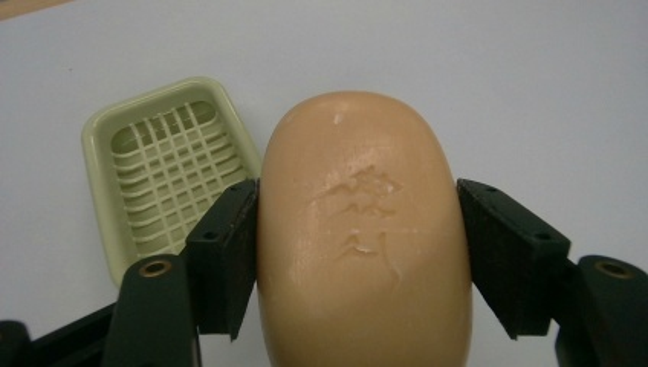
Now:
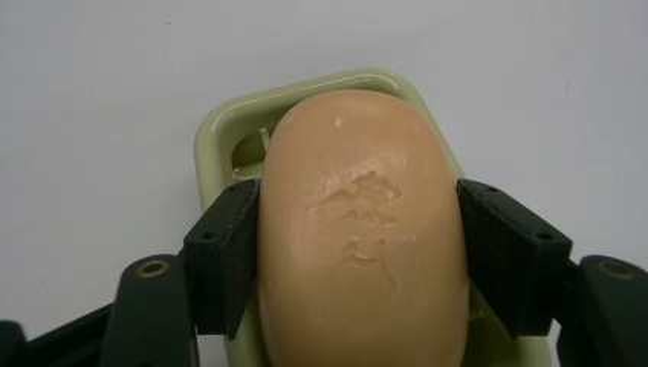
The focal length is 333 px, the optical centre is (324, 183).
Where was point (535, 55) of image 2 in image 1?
[327, 57]
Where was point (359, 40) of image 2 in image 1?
[209, 63]
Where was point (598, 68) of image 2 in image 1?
[366, 60]
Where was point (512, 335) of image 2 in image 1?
on the gripper
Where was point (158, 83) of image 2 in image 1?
[65, 110]
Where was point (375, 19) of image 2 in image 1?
[220, 47]
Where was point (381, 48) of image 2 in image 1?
[223, 66]
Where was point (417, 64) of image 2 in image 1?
[248, 74]
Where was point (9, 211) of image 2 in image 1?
out of view
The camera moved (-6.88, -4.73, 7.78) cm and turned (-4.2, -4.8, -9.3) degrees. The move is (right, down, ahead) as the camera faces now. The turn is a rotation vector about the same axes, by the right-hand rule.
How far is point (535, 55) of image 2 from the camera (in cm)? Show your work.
Same point in image 1: (327, 57)
Lens distortion: small
Without the rotation = (327, 57) rotated by (4.2, 4.8, 9.3) degrees = (379, 32)
Disparity in x = 379 − 535 = -156 px
Pixels from centre = 379 − 324 = 55 px
Depth = (focal length × move right − pixels from centre × move ahead) ÷ disparity = (333 × (-6.88) − 55 × 7.78) ÷ (-156) = (-2291.04 − 427.9) ÷ (-156) = -2718.94 ÷ (-156) = 17.4 cm
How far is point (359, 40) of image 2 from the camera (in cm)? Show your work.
Same point in image 1: (209, 63)
Lens distortion: small
Without the rotation = (209, 63) rotated by (4.2, 4.8, 9.3) degrees = (259, 23)
Disparity in x = 259 − 359 = -100 px
Pixels from centre = 259 − 324 = -65 px
Depth = (focal length × move right − pixels from centre × move ahead) ÷ disparity = (333 × (-6.88) − (-65) × 7.78) ÷ (-100) = (-2291.04 − (-505.7)) ÷ (-100) = -1785.34 ÷ (-100) = 17.9 cm
